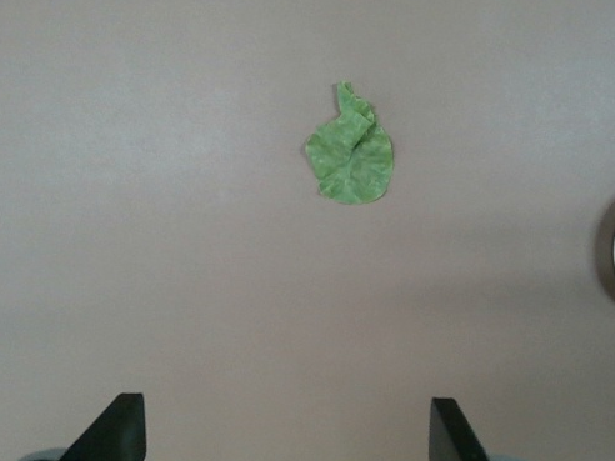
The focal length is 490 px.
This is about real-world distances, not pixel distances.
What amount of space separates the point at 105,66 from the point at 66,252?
0.247 m

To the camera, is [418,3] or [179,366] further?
[179,366]

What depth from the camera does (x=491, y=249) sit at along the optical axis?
2.046ft

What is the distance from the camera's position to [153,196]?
2.081ft

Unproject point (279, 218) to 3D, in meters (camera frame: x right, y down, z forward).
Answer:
(-0.036, -0.016, 0.631)

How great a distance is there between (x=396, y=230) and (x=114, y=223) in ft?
1.213

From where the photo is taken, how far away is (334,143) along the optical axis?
61.3 centimetres

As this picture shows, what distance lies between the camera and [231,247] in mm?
638

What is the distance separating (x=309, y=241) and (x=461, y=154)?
0.224 metres

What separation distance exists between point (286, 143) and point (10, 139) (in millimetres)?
358

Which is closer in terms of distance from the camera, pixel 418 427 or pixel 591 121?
pixel 591 121

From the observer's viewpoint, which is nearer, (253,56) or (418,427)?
(253,56)

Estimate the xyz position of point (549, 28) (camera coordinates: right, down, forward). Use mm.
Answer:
(297, -249, 588)

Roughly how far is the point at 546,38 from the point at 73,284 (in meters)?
0.686

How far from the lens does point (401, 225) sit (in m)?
0.625

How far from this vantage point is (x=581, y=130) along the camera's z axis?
0.600 meters

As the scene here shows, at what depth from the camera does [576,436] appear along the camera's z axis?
64.9 centimetres

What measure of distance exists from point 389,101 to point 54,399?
0.609m

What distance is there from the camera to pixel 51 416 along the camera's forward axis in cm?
67.9

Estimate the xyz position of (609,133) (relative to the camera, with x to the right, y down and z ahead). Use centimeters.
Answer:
(38.0, -12.3, 59.9)

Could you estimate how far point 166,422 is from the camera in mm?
673
